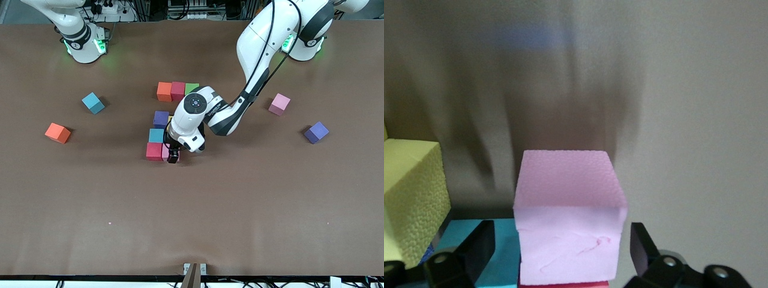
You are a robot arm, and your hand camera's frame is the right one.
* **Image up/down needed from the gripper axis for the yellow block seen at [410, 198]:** up
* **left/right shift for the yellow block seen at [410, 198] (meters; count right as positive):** -0.081
